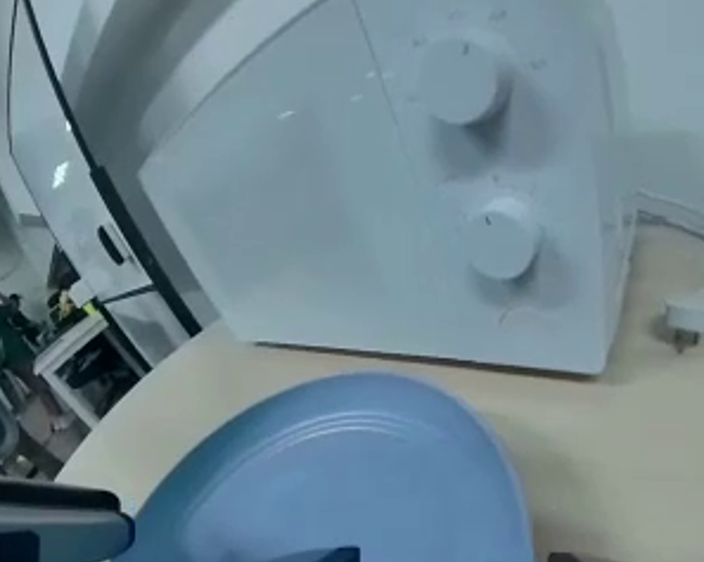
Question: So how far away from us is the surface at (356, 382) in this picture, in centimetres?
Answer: 16.3

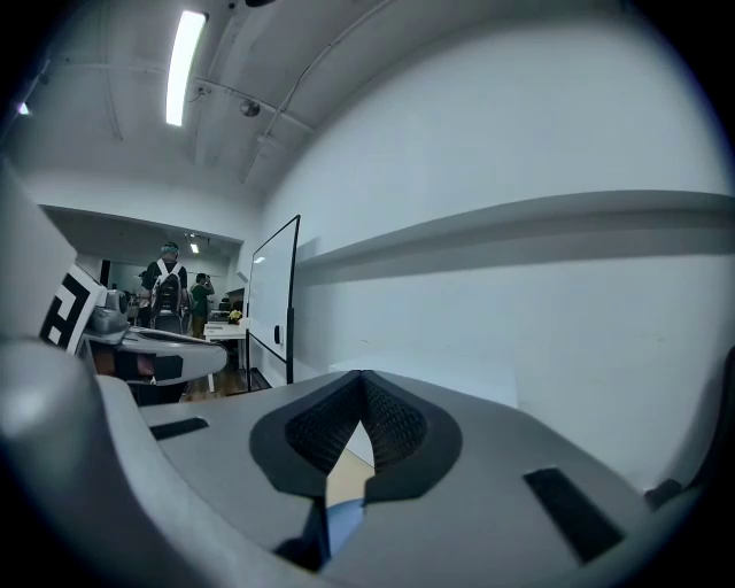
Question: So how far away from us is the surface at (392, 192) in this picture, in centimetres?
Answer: 69.2

